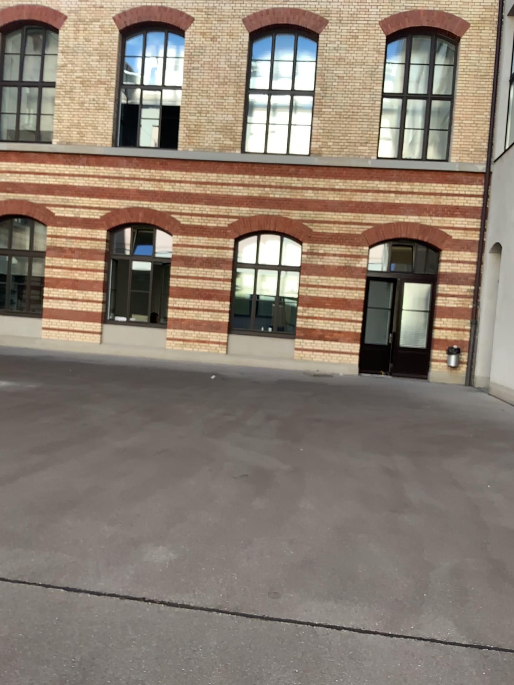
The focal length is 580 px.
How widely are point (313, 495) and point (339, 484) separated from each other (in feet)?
1.31

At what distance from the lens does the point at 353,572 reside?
301cm

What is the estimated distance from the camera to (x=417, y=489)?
4668mm

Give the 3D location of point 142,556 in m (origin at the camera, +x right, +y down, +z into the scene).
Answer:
(-0.61, 1.13, 3.01)

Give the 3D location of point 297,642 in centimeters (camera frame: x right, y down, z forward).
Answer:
(16, 123, 234)

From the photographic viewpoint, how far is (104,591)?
102 inches

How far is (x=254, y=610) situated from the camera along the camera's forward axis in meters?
2.55

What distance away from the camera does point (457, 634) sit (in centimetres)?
248

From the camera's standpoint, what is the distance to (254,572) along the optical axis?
9.61 ft

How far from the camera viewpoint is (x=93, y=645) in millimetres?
2203

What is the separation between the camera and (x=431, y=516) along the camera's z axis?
4055 mm

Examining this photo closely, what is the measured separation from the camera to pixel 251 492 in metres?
4.28

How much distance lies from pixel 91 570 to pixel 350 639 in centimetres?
128

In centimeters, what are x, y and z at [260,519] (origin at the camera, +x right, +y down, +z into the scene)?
(1, 116, 373)
